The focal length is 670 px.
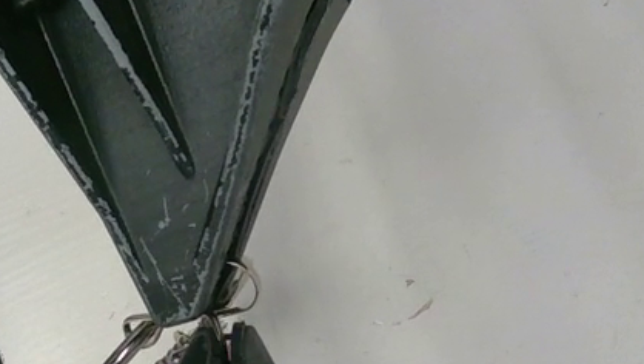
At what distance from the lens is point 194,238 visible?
0.450 ft

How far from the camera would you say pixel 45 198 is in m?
0.38

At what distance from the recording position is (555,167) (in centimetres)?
39.7

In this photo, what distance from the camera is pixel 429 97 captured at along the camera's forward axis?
40.4 cm

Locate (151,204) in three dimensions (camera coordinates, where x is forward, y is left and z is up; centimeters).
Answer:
(13.9, 3.6, -0.5)

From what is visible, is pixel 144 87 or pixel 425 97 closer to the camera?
pixel 144 87

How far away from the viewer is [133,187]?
0.14 m

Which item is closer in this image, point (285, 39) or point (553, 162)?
point (285, 39)

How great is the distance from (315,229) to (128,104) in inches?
9.88

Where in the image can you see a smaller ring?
(242,286)

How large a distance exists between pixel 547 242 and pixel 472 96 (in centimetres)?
9.3

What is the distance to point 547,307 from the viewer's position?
1.234ft

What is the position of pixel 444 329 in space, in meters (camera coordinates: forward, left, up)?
(0.370, -0.066, -0.081)

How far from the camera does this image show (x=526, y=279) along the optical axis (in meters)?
0.38

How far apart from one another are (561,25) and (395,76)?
10.1 centimetres

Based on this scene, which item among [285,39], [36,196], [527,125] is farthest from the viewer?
[527,125]

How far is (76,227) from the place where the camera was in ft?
1.22

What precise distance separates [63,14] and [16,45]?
1.2 centimetres
